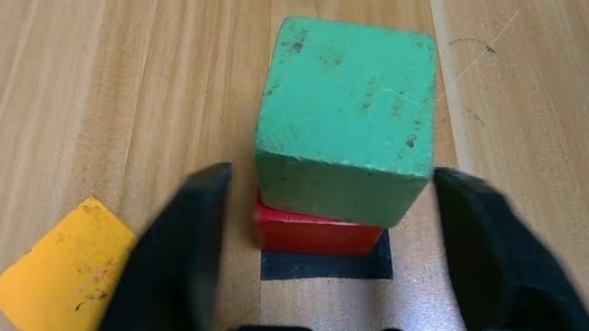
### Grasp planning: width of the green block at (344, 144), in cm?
3.7 cm.

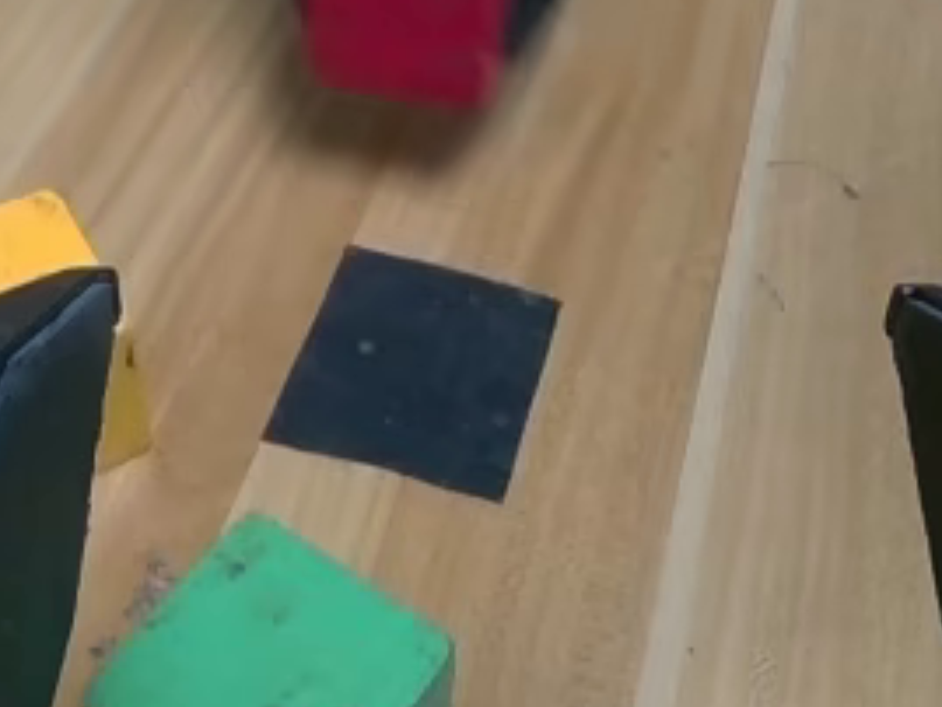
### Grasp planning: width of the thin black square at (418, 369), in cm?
4.8 cm.

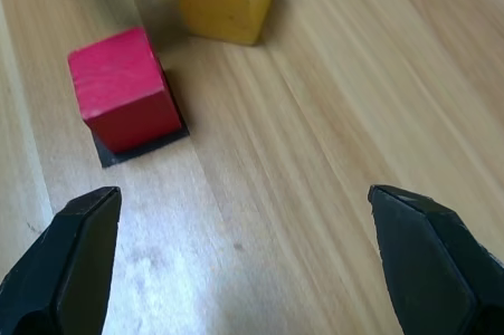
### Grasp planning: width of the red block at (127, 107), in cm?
4.1 cm.

